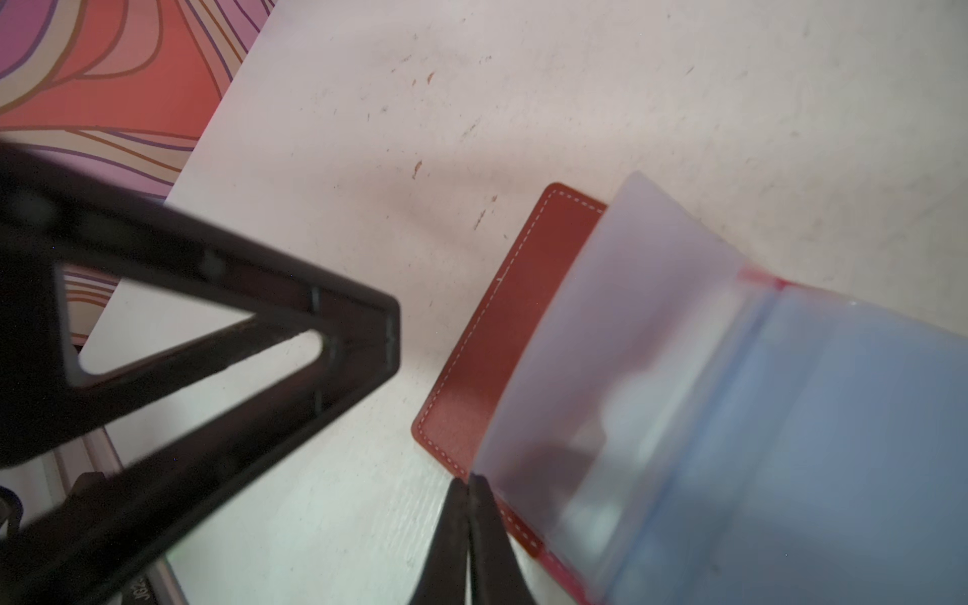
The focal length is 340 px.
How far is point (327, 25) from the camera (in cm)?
30.6
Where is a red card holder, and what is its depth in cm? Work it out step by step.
Position in the image: (448, 429)
Endpoints: (436, 458), (573, 190)
Size in pixels = sqrt((573 - 436)**2 + (458 - 190)**2) = 301 px
Actual size ~ 11.1 cm
Depth = focal length * actual size / size in pixels = 340 * 11.1 / 301 = 12.5 cm
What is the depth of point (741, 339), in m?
0.09
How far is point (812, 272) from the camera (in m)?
0.10
